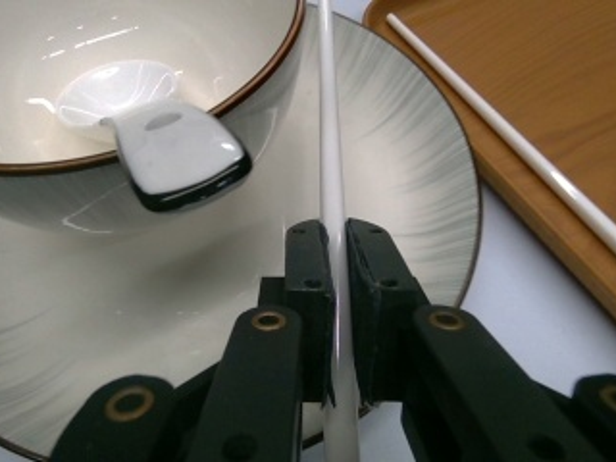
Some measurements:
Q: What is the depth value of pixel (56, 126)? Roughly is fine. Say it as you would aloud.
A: thirteen centimetres
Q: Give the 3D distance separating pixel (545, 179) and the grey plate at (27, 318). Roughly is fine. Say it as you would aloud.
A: nineteen centimetres
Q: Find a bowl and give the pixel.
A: (0, 87)
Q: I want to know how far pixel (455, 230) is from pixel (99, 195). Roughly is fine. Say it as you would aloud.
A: ten centimetres
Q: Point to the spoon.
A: (174, 158)
